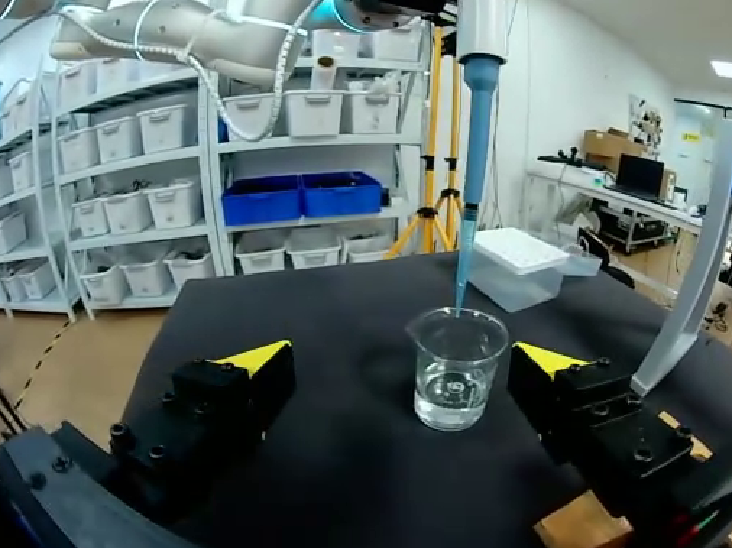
Question: Compute the depth of pixel column 660, row 230 in camera coordinates. (Unit: cm)
Answer: 225 centimetres

Question: Is pixel column 452, row 476 located more distant from the camera compared to pixel column 342, row 232?
Answer: no

Question: Compute the depth of pixel column 360, row 61 in camera coordinates. (Unit: cm)
Answer: 129 centimetres

Question: How far apart are pixel column 427, row 127 and pixel column 342, row 232 in real space, point to point? (Unit: cm)
Answer: 90 centimetres

Question: How far is pixel column 427, row 127 from me, looking through this camera? (Unit: cm)
Answer: 145 centimetres

Question: At what distance from the camera does pixel column 472, row 12 appear? (Unit: cm)
Answer: 10 centimetres

Question: Please report the distance between the lens and pixel column 248, row 469. (Unit: cm)
Answer: 18 centimetres

Question: How far do you reckon pixel column 360, row 61 is from pixel column 452, row 476? (Unit: cm)
Answer: 166 centimetres

